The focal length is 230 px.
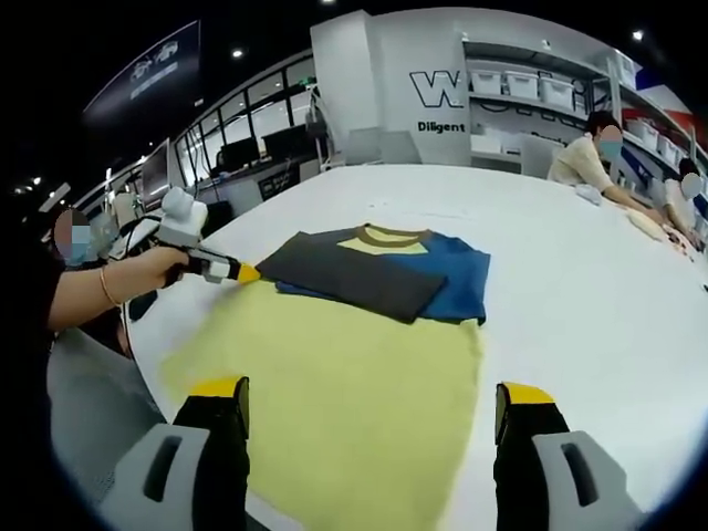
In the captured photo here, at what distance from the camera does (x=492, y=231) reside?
402 mm

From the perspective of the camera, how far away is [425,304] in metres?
0.267

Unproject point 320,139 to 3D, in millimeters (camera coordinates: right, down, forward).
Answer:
(-541, -1576, 2298)

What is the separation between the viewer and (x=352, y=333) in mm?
253

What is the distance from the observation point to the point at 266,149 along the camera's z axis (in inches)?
132.30

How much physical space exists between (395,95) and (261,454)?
9.596 ft

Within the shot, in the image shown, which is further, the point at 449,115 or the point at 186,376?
the point at 449,115

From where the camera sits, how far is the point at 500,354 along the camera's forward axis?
0.200 metres

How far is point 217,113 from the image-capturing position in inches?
127.98

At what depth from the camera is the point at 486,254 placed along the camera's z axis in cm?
32.7

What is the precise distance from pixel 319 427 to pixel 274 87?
4454mm

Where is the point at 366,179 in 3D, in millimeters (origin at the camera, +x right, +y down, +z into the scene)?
(-3, -365, 818)

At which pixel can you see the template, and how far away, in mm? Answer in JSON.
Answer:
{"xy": [371, 281], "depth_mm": 314}

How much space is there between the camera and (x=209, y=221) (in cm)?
214.1

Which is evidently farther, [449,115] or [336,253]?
[449,115]

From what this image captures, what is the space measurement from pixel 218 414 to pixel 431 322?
225mm

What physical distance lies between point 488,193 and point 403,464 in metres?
0.688

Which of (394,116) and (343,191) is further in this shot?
(394,116)
